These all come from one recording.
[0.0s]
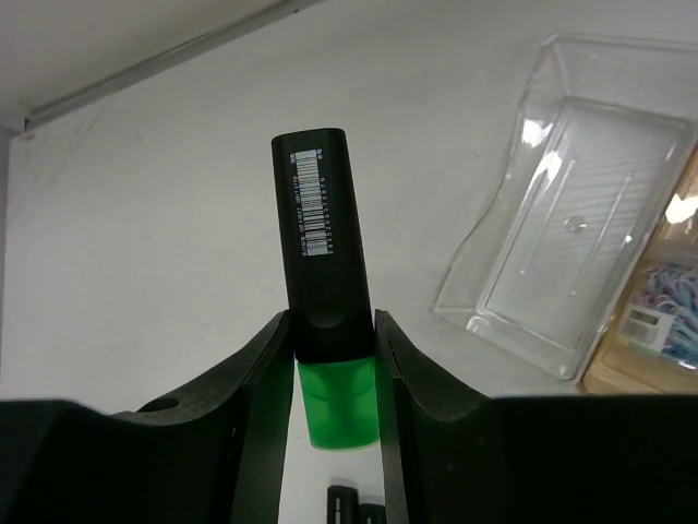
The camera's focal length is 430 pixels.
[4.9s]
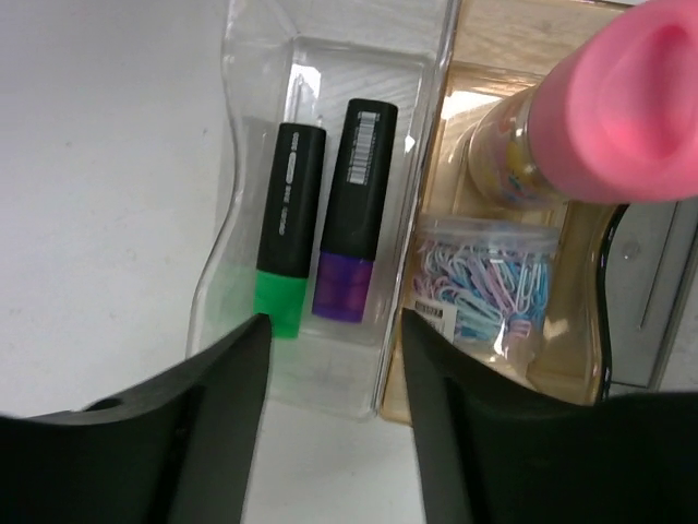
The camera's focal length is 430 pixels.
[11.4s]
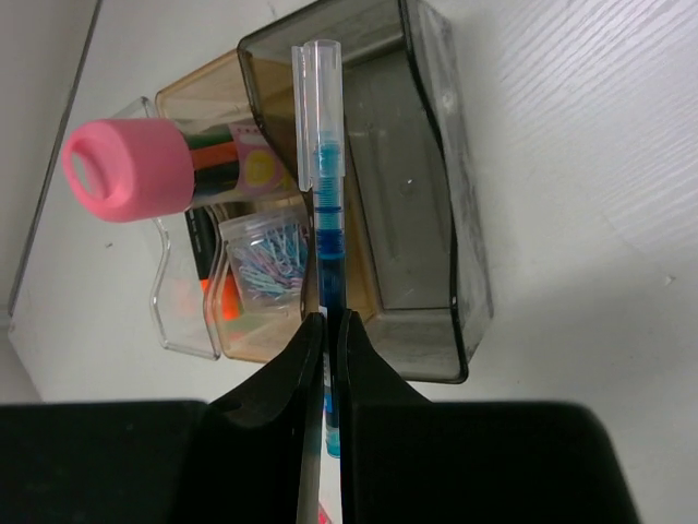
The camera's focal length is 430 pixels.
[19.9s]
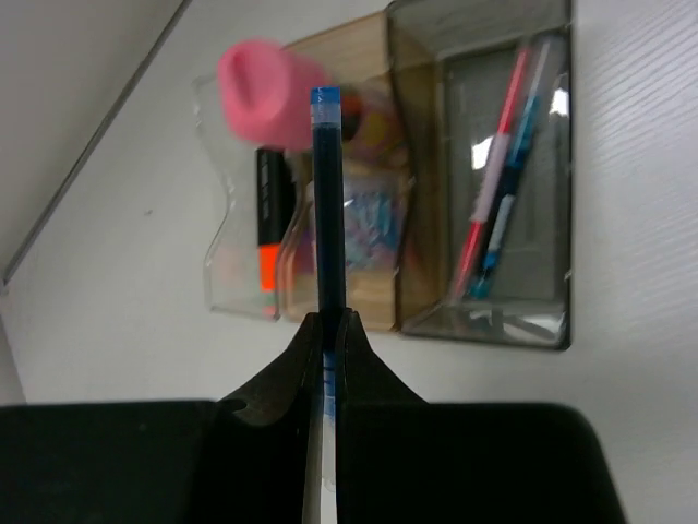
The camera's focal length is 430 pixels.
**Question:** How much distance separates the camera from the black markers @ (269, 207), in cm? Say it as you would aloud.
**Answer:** thirty-one centimetres

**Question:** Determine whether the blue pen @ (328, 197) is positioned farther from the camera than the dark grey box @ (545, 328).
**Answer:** nope

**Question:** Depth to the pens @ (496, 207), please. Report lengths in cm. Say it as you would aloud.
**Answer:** twenty-four centimetres

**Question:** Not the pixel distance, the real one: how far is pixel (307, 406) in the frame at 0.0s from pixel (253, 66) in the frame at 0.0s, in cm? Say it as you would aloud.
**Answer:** thirty-five centimetres

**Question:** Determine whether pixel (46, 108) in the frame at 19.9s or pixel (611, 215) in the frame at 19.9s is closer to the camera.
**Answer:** pixel (611, 215) in the frame at 19.9s

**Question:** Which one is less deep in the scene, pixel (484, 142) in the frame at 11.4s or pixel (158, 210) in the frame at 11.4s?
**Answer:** pixel (158, 210) in the frame at 11.4s

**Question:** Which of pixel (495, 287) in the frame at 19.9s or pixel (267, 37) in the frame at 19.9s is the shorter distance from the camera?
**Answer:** pixel (495, 287) in the frame at 19.9s

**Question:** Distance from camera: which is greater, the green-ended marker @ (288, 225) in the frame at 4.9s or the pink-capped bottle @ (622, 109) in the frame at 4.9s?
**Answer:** the green-ended marker

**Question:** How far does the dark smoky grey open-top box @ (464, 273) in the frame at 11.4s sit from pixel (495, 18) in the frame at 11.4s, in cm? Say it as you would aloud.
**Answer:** eleven centimetres

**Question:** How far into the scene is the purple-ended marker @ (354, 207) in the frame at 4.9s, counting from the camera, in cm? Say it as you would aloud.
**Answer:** twenty centimetres

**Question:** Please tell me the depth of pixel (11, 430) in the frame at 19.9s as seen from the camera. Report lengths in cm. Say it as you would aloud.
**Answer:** three centimetres

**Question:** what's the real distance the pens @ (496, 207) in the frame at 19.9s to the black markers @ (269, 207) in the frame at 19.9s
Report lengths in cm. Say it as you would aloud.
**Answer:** sixteen centimetres

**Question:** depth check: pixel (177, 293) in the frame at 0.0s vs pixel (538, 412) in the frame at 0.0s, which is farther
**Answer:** pixel (177, 293) in the frame at 0.0s

